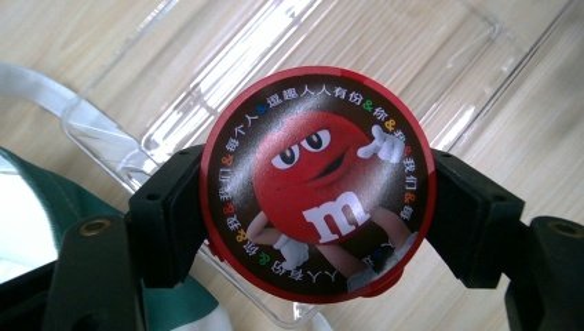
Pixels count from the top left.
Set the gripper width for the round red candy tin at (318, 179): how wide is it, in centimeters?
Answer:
It measures about 6 centimeters.
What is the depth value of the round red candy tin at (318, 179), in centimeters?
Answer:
Depth: 8 centimeters.
